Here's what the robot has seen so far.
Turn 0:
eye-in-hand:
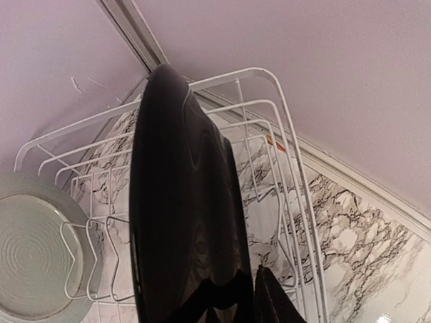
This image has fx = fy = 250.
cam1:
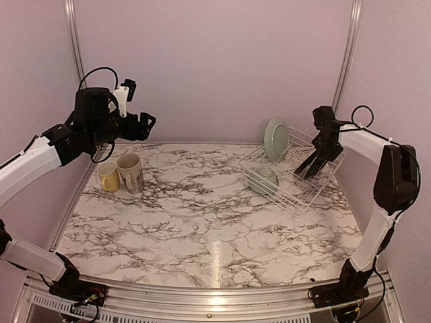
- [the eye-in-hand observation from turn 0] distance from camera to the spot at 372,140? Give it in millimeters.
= 212
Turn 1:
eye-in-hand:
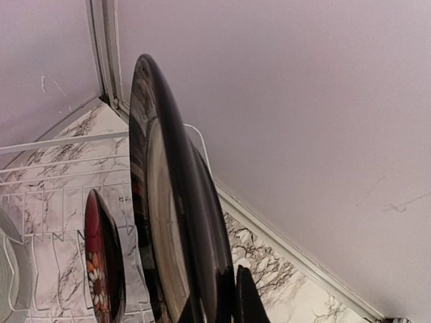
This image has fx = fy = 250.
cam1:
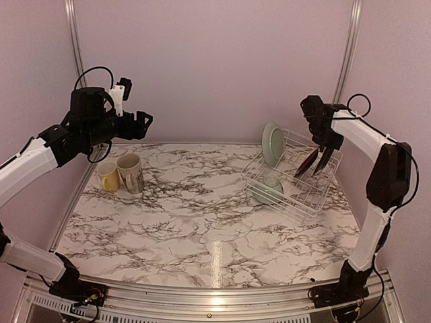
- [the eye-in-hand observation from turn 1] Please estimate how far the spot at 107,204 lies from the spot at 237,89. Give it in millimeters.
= 233
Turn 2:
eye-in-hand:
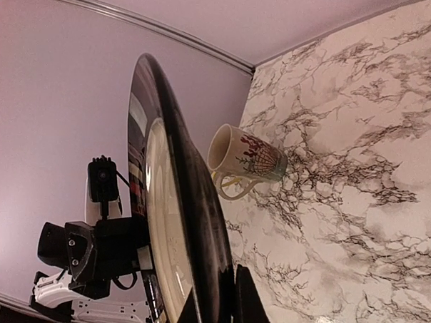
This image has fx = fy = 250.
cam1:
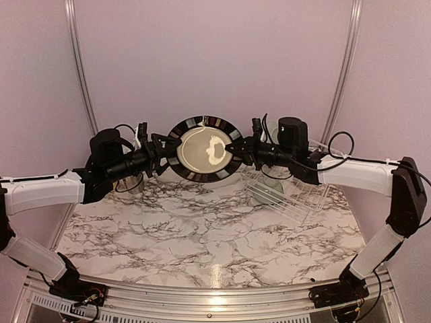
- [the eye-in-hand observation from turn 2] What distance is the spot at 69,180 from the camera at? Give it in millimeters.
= 632
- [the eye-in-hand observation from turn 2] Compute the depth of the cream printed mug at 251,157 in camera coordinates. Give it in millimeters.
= 439
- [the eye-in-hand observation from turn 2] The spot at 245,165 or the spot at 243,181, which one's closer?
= spot at 245,165
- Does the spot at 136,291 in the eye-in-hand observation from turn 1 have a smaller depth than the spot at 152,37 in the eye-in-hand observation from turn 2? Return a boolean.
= true
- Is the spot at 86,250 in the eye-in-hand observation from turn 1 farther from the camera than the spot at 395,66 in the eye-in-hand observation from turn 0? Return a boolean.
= true
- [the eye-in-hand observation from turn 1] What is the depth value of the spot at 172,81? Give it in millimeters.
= 319
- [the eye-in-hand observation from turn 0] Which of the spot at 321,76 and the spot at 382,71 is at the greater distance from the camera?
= spot at 321,76
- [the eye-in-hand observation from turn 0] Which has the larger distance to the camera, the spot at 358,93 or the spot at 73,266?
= spot at 73,266
